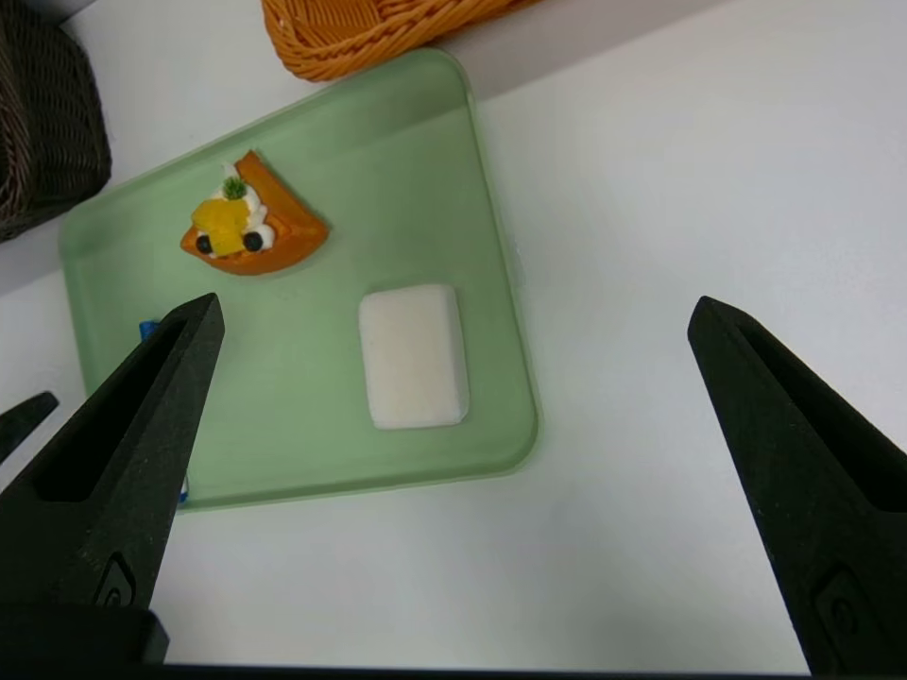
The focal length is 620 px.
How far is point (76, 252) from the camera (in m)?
0.535
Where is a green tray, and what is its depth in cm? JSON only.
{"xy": [372, 147], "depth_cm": 40.7}
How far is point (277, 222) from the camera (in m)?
0.398
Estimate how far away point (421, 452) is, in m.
0.400
